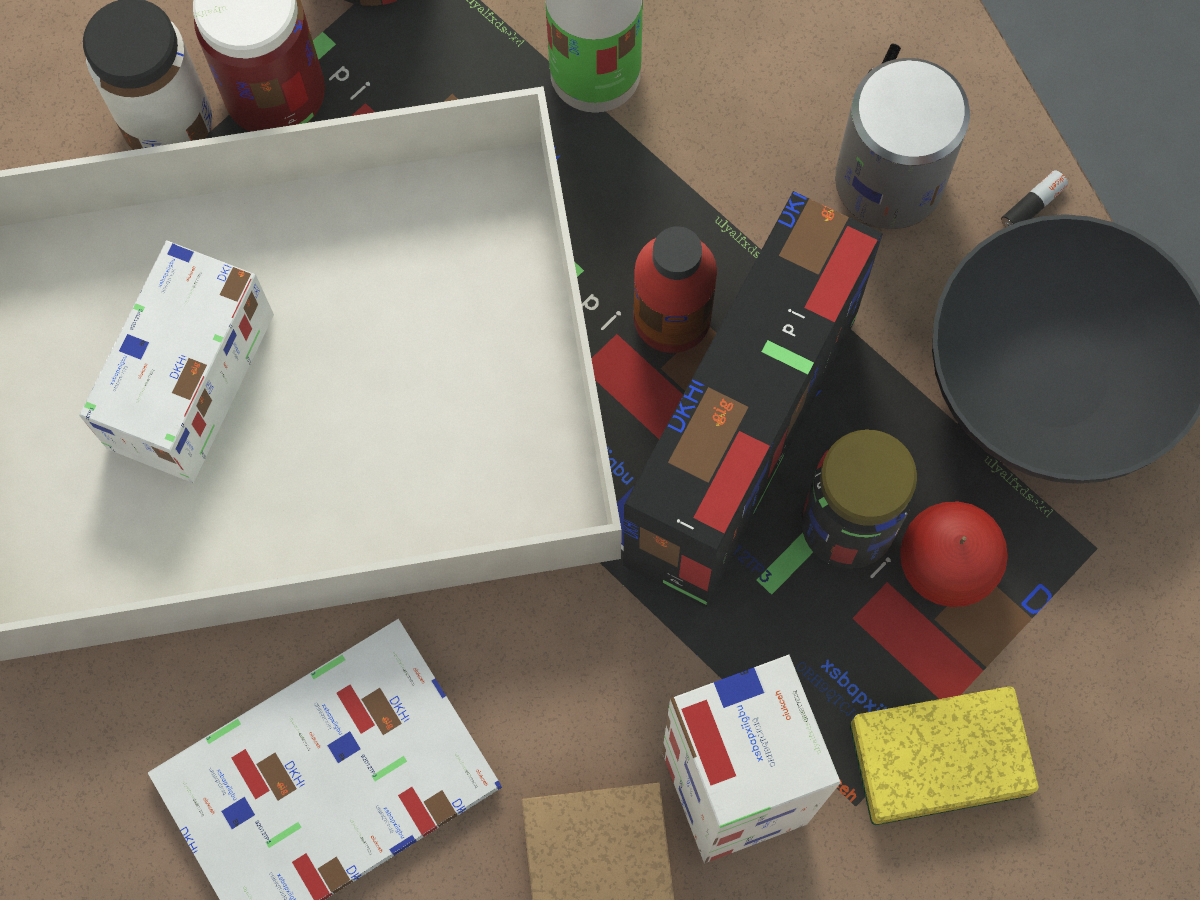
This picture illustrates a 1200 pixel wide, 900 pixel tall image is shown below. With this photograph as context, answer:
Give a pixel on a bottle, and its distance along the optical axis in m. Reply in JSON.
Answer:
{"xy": [674, 290], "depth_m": 1.263}

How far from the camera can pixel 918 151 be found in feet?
4.173

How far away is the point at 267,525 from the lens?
1317mm

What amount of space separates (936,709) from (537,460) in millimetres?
299

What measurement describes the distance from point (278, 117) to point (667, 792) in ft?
1.684

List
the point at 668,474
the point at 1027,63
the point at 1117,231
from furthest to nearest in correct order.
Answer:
1. the point at 1027,63
2. the point at 1117,231
3. the point at 668,474

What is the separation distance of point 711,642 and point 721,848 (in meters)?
0.150

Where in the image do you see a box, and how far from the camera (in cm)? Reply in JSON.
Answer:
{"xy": [747, 399], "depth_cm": 118.3}

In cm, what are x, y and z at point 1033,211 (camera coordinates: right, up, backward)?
(28.9, 15.9, -136.6)

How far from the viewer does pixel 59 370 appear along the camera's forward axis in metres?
1.348

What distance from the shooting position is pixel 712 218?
1379 mm

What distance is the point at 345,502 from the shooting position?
51.99 inches

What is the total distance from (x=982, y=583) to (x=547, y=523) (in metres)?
0.277

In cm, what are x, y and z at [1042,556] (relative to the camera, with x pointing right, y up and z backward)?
(28.3, -6.8, -131.0)

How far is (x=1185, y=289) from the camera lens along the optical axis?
1299mm

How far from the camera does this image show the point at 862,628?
1.298 metres

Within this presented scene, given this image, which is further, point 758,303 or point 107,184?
point 107,184

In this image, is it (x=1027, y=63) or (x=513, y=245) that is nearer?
(x=513, y=245)

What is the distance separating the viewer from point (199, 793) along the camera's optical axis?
1257 mm
